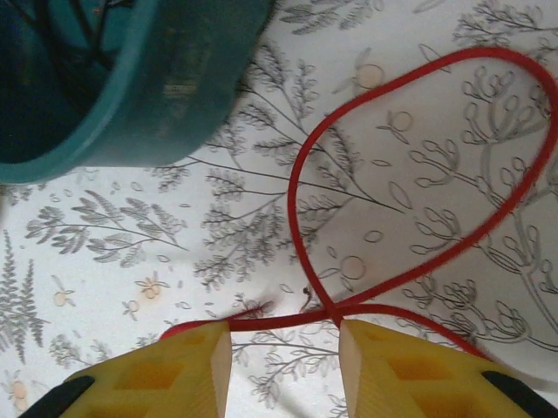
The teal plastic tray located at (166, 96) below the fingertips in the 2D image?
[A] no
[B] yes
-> A
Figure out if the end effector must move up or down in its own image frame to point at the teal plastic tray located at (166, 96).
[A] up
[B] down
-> A
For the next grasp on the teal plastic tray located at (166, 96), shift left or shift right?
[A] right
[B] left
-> B
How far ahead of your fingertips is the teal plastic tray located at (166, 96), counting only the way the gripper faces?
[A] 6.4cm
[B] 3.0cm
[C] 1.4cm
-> B
